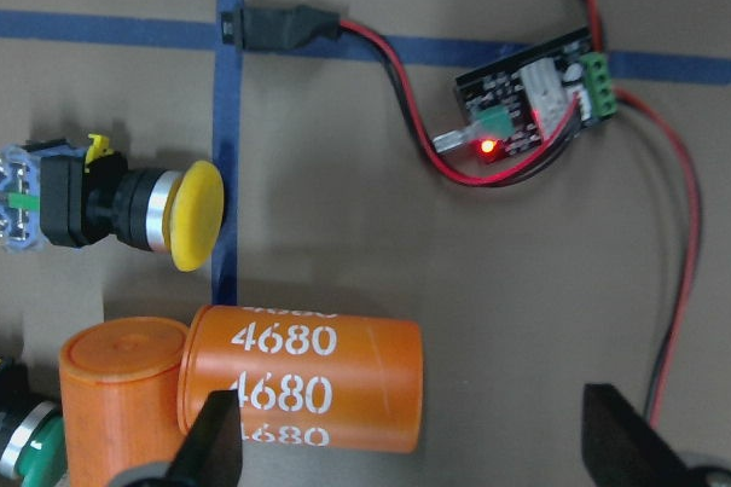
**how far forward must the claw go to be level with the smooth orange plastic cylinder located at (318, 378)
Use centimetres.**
2.9cm.

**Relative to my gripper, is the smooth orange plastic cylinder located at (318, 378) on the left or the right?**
Left.

